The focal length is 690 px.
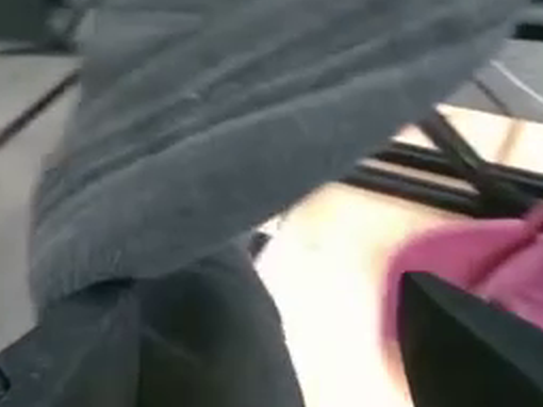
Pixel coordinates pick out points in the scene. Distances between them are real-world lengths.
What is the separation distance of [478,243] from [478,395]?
61.8 cm

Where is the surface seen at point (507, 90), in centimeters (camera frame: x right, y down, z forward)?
(76.2, -37.0, 230.9)

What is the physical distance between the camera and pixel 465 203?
0.772m

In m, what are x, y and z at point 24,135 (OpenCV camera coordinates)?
(-0.904, -0.250, 2.447)

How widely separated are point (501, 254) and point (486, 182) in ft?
0.328

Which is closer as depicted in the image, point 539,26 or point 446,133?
point 446,133

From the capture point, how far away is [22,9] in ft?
9.731

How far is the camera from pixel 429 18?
11.4 cm

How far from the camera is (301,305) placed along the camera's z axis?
2.317 feet

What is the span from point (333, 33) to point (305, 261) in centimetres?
64.3

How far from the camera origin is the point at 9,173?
228.3cm

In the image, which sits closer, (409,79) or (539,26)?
(409,79)

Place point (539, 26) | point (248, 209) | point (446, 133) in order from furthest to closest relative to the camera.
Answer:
point (539, 26), point (446, 133), point (248, 209)

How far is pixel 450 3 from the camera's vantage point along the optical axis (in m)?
0.114

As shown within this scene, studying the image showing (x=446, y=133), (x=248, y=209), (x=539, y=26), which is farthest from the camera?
(x=539, y=26)

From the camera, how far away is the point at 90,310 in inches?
3.45

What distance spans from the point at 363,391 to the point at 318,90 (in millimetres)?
557

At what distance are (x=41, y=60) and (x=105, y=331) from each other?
297.2 cm

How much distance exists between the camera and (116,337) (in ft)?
0.286

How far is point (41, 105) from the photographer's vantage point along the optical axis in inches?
101.19

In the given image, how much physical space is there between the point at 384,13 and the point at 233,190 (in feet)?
0.126

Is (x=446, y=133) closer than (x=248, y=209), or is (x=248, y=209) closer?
(x=248, y=209)

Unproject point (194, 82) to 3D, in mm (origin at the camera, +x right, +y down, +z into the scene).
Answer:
(-13, -20, 113)
